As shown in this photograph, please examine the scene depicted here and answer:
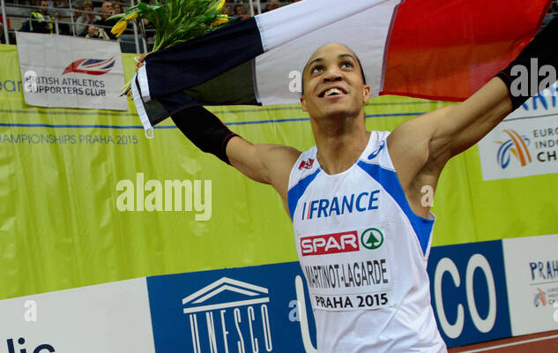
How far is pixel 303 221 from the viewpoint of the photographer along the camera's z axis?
277 cm

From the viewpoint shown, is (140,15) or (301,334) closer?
(140,15)

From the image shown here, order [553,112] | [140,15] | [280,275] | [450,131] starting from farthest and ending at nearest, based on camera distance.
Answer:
[553,112] → [280,275] → [140,15] → [450,131]

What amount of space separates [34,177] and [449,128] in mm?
9007

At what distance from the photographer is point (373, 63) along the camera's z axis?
410 centimetres

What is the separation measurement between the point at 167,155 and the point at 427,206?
978 cm

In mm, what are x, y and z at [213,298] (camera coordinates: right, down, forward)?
(-760, 1426, 7960)

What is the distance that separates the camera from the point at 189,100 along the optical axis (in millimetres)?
3626

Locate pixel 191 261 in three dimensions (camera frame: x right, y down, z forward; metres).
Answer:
(-1.55, 1.51, 12.14)

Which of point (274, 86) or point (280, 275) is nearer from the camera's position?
point (274, 86)

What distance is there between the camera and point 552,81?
2777 millimetres

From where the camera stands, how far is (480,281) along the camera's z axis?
10.1 m

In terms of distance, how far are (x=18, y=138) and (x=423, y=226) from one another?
9.06 meters

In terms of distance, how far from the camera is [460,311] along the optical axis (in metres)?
9.82

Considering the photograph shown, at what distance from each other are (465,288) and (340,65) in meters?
7.72

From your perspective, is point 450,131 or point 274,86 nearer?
point 450,131

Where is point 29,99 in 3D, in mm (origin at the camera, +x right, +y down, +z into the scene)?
(-3965, -1252, 10644)

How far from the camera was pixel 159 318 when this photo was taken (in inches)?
297

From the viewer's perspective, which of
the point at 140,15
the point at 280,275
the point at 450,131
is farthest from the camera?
the point at 280,275

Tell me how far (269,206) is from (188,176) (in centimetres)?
175

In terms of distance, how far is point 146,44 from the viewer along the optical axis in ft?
40.3

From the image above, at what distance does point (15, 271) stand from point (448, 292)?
629 cm

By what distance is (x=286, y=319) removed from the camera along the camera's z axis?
8.61 metres
